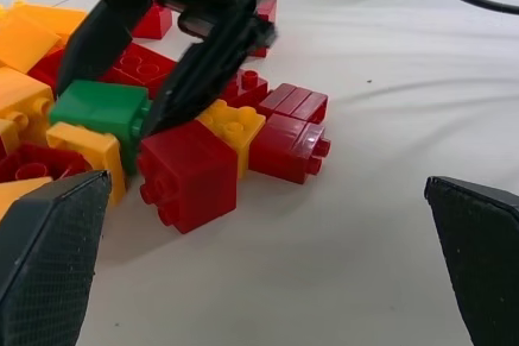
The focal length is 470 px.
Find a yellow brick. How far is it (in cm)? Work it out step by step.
Location: (100, 148)
Edges: (61, 122), (124, 181)
Span in the image = sqrt((124 - 61)^2 + (181 - 122)^2) = 86 px
Physical span: about 3.9 cm
Depth = focal length * physical span / span in the image = 470 * 3.9 / 86 = 21.3 cm
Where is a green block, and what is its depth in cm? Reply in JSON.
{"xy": [108, 108], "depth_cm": 21.4}
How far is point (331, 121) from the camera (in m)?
0.275
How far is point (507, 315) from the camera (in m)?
0.073
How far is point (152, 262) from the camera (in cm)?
18.9
